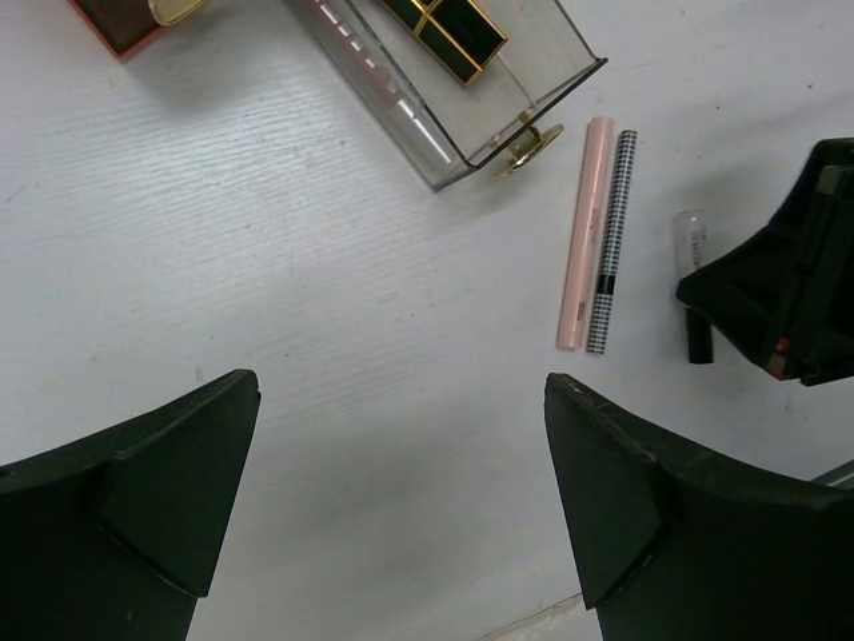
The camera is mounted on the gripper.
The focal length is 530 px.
If the gold handle at <530, 144> were pushed toward the right edge of the photo, would it get horizontally farther from the tube at <689, 247>?
=> no
In a mirror-image copy of the picture, is the tube at <689, 247> farther left than the gold handle at <530, 144>?
=> yes
